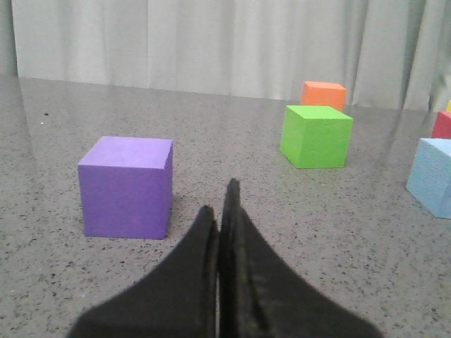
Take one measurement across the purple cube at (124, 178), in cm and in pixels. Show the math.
Actual span ≈ 8.2 cm
Endpoints: (122, 237), (126, 137)
Apparent span = √((126 − 122)² + (237 − 137)²) = 100 px
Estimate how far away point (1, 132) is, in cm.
45.1
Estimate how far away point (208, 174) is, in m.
0.375
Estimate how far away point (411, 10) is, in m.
0.672
